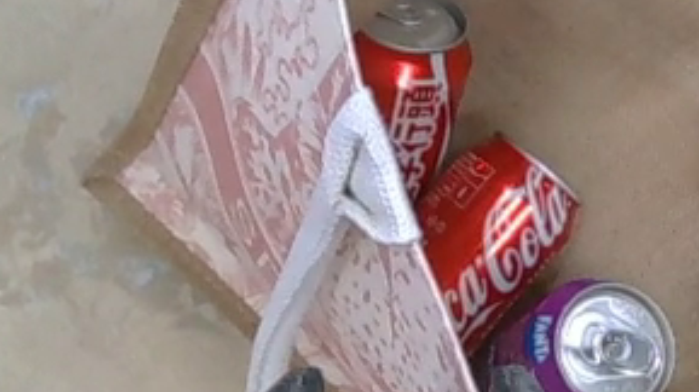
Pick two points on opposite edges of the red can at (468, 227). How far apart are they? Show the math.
Physical size ≈ 6.2 cm
Endpoints: (428, 194), (530, 280)
Apparent size = √((530 - 428)² + (280 - 194)²) = 133 px
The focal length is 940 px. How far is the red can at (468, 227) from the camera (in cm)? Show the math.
Depth = focal length · physical size / apparent size = 940 · 6.2 / 133 = 43.8 cm
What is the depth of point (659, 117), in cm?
42.3
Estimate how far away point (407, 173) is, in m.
0.413
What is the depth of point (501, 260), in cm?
42.2
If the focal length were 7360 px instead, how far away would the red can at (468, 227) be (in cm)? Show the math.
Depth = focal length · physical size / apparent size = 7360 · 6.2 / 133 = 343.1 cm
